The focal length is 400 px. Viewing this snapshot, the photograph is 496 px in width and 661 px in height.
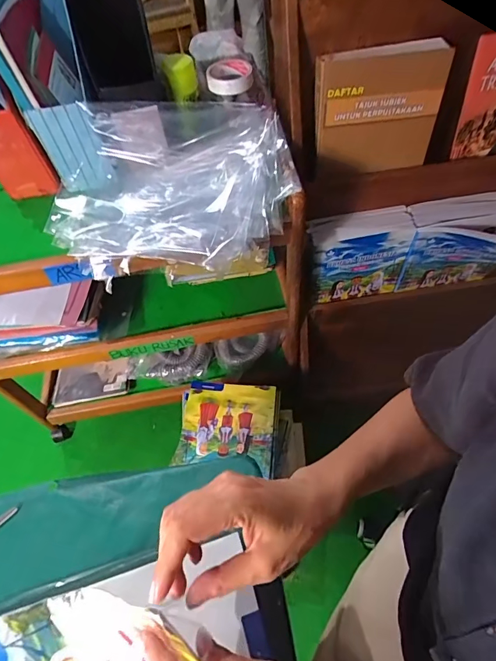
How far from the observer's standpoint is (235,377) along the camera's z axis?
113.8cm

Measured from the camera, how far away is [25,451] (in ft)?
3.974

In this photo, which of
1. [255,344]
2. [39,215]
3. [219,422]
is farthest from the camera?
[255,344]

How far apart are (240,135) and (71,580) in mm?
668

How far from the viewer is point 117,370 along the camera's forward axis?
1.200 metres

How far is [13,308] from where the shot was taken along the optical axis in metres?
0.841

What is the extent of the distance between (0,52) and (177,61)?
29.6cm

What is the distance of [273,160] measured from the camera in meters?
0.688

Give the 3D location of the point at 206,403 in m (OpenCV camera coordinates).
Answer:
(-0.096, 0.172, 0.944)

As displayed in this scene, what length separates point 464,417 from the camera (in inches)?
12.09

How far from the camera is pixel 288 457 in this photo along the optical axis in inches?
39.33

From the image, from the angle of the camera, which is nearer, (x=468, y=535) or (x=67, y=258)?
(x=468, y=535)

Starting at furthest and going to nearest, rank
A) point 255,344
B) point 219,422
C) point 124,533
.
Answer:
point 255,344 > point 219,422 > point 124,533

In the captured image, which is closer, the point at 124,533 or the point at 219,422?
the point at 124,533

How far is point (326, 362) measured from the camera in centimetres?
104.2

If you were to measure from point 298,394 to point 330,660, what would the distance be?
2.134ft

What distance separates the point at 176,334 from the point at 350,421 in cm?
56.7

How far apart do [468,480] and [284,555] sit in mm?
143

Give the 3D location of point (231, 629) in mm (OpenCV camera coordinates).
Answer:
(-14, 245, 329)

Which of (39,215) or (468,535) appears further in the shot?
(39,215)

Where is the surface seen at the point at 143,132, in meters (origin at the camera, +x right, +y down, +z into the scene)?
(-0.195, -0.369, 0.748)

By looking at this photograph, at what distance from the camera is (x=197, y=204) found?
692 millimetres

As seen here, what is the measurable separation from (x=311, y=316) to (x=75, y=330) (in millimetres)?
531
